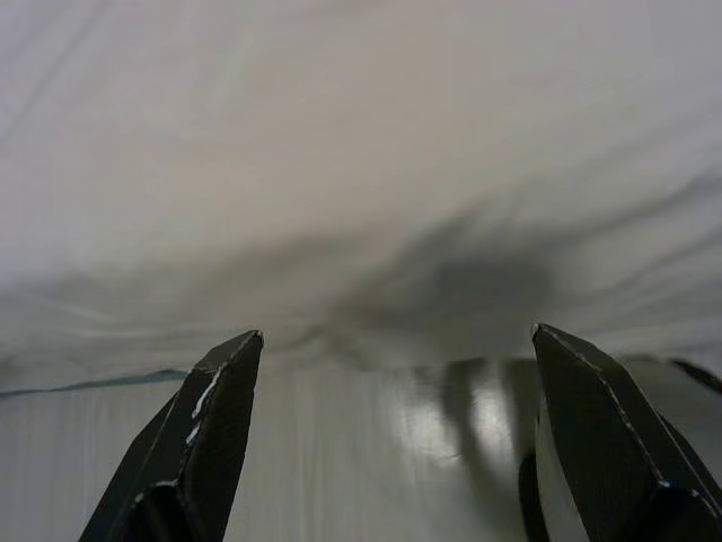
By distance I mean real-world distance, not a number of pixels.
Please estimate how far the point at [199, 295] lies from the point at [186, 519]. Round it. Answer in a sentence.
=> The distance separating the point at [199, 295] and the point at [186, 519] is roughly 17 cm.
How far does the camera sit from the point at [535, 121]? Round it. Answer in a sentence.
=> The z-distance from the camera to the point at [535, 121] is 15 cm.
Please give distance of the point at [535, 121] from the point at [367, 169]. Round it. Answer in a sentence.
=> The point at [535, 121] and the point at [367, 169] sit about 6 cm from each other.
